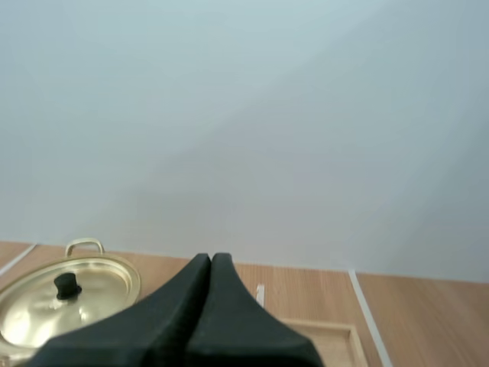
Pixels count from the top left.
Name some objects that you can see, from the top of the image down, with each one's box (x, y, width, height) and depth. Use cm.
1. gold pot with lid: [0, 239, 141, 127]; 35.0 cm
2. wooden tray: [280, 319, 88, 48]; 38.4 cm

